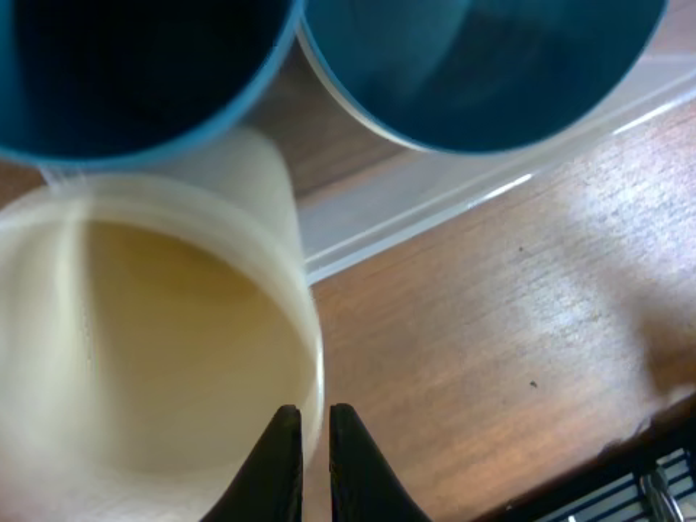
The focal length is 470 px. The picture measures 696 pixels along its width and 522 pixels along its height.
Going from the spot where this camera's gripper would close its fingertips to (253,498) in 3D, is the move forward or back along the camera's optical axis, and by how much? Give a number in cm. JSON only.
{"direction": "back", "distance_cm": 3.6}

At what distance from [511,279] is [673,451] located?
0.217 meters

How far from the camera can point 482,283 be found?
13.57 inches

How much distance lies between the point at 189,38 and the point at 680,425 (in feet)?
1.595

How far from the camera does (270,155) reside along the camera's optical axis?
0.954 ft

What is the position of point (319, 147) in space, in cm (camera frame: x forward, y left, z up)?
(29.6, 1.8, 7.2)

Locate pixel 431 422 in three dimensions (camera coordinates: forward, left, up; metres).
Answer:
(0.374, -0.065, -0.127)

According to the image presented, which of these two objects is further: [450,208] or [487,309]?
[487,309]

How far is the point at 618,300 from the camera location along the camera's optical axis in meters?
0.370

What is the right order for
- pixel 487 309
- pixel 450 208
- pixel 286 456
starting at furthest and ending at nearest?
pixel 487 309, pixel 450 208, pixel 286 456

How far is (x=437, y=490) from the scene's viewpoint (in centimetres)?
39.6

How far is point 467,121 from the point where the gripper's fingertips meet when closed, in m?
0.198

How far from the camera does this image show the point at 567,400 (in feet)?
1.281

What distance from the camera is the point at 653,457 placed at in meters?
0.405

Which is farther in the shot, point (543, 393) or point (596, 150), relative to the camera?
point (543, 393)

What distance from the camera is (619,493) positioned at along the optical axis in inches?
15.95

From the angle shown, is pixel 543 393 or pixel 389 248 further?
pixel 543 393

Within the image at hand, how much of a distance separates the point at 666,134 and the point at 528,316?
15.6 centimetres

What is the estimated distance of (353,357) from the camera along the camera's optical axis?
0.344 m

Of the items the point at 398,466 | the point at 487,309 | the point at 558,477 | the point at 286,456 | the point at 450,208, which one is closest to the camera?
the point at 286,456

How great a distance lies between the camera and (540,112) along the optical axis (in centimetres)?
23.3

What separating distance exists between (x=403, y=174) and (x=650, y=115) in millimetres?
175

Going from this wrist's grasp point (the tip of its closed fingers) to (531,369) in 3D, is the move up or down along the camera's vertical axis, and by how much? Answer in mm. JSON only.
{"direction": "down", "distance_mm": 50}

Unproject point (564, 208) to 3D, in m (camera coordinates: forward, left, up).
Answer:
(0.338, -0.152, 0.037)

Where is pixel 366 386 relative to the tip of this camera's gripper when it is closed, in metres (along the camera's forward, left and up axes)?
(0.259, -0.020, -0.060)

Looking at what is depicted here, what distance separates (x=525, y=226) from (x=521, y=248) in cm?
1.6

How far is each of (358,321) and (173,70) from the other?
199 mm
